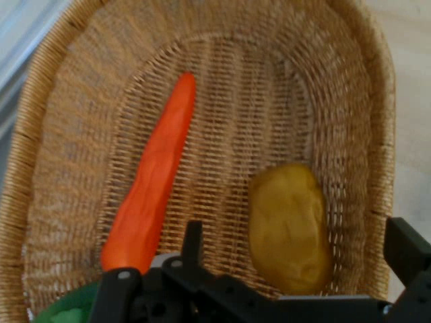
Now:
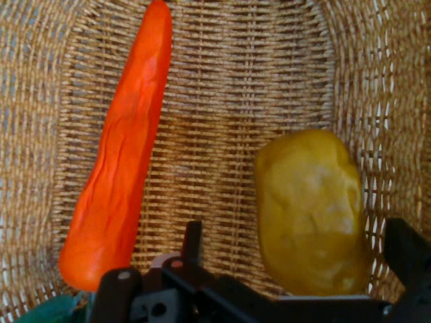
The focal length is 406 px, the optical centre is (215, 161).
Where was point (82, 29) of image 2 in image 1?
[131, 91]
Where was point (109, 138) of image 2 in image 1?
[144, 165]
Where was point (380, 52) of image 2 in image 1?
[346, 112]
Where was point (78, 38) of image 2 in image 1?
[128, 96]
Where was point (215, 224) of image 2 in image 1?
[220, 236]
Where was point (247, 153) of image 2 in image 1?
[246, 182]
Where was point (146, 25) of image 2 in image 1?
[177, 88]
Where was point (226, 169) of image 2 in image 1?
[230, 194]
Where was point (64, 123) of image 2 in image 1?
[112, 156]
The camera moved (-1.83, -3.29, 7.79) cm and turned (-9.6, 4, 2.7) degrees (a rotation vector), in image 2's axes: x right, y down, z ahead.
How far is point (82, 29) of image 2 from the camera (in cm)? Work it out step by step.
In image 1: (131, 91)
Lens distortion: small
Without the rotation = (131, 91) rotated by (9.6, -4, -2.7) degrees = (91, 21)
Parallax in x = 91 - 82 = 9 px, too small to triangulate
Depth ≈ 26.2 cm
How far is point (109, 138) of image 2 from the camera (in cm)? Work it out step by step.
In image 1: (144, 165)
Lens distortion: small
Without the rotation = (144, 165) rotated by (9.6, -4, -2.7) degrees = (112, 100)
Parallax in y = 100 - 138 = -38 px
Pixels from centre = 100 - 161 = -61 px
Depth = (focal length * move down - pixels from centre * move ahead) / parallax = (406 * (-3.29) - (-61) * 7.79) / (-38) = (-1335.74 - (-475.19)) / (-38) = -860.55 / (-38) = 22.6 cm
